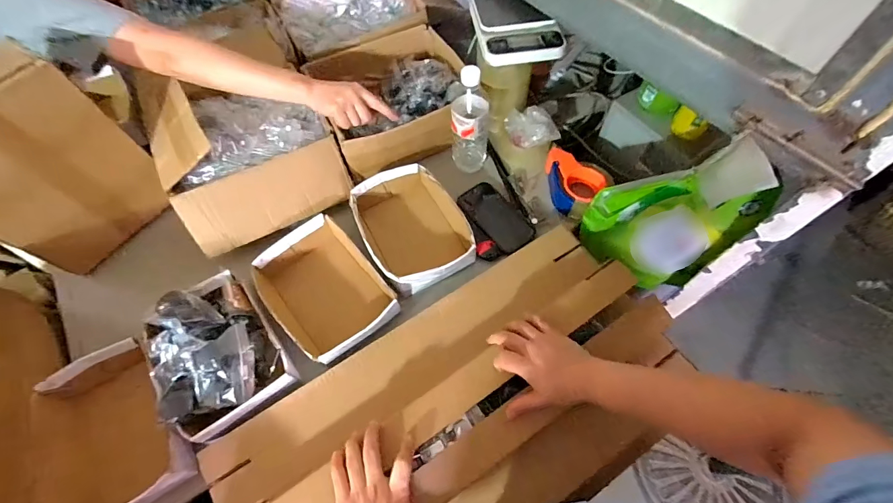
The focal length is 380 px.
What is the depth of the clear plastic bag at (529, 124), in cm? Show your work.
Edge pixels: (507, 133), (553, 121)
Physical size ≈ 10.1 cm
Size in the image = √((553 - 507)² + (133 - 121)²) = 48 px
Depth = focal length × physical size / size in the image = 380 × 10.1 / 48 = 80.0 cm
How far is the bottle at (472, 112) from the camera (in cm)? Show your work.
Edge pixels: (469, 65), (469, 173)
Physical size ≈ 20.9 cm
Size in the image = 173 - 65 = 108 px
Depth = focal length × physical size / size in the image = 380 × 20.9 / 108 = 73.5 cm
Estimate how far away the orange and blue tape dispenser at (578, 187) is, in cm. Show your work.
Edge pixels: (548, 150), (610, 183)
Physical size ≈ 14.1 cm
Size in the image = √((610 - 548)² + (183 - 150)²) = 70 px
Depth = focal length × physical size / size in the image = 380 × 14.1 / 70 = 76.5 cm
